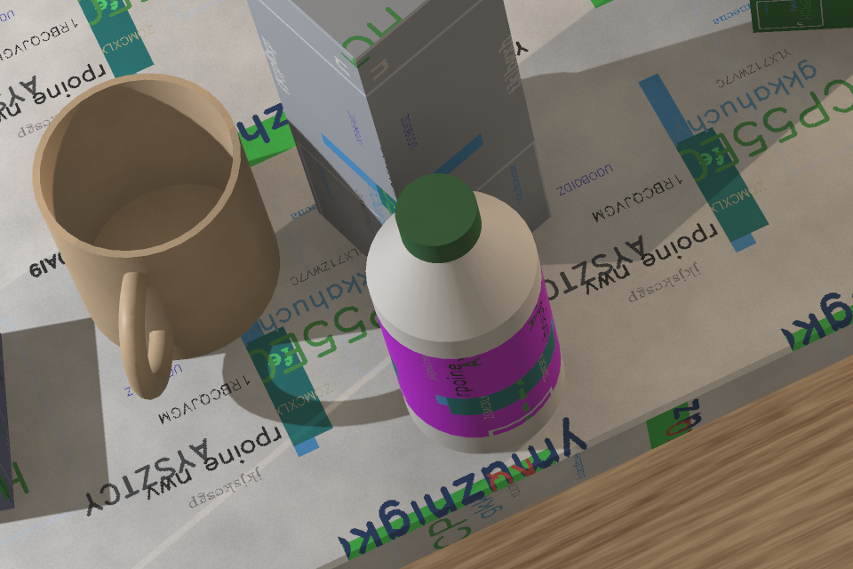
Let me know whether the mug at column 147, row 195 is farther from the camera than 100 centimetres. True or false? True
How far away does the bottle at column 466, row 316 sit from the point where this was shot? [centimeters] Around 131 centimetres
At what distance from the camera does pixel column 341, row 191 appear? [centimeters] Around 141 centimetres
Let me know the depth of pixel column 490, row 113. [centimeters] Around 135 centimetres
Tell me which of pixel column 479, row 561 and pixel column 457, row 295 sits nearer to the lens. Pixel column 457, row 295
Work out how far pixel column 40, row 196 is from the camera's viewpoint. [centimeters] Around 138 centimetres
Say the depth of pixel column 322, row 342. [centimeters] Around 143 centimetres
